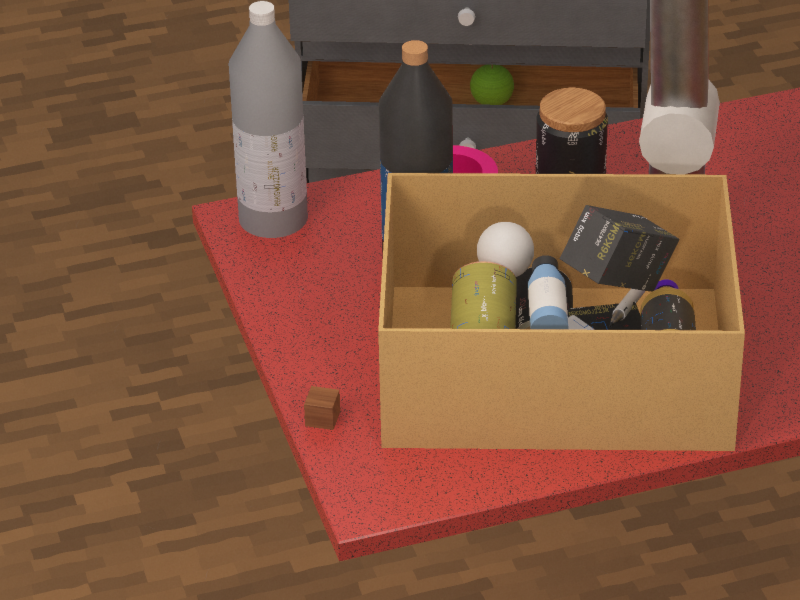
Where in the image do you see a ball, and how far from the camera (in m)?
(506, 246), 2.999 m

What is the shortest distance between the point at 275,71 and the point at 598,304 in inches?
18.94

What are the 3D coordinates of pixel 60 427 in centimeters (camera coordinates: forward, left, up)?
(433.9, 56.4, -21.2)

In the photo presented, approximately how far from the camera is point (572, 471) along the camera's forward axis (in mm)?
2928

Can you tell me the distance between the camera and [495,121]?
170.26 inches

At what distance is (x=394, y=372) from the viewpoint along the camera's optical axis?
2.896 meters

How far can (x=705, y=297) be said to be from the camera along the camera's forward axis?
10.397 feet

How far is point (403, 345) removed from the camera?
2872mm

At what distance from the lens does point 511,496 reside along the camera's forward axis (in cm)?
289.7

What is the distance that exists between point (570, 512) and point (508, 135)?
2.118 feet

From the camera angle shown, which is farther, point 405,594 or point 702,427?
point 405,594

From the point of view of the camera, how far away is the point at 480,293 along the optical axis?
9.724ft

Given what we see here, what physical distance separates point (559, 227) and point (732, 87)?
6.762ft

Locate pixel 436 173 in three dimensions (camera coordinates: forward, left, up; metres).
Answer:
(3.094, -0.043, 0.150)

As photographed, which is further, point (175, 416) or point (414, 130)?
point (175, 416)

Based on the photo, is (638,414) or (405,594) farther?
(405,594)

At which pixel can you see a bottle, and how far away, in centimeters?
[547,295], 291.8 centimeters

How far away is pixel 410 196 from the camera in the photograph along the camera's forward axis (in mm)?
3110

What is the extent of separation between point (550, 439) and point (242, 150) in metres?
0.567
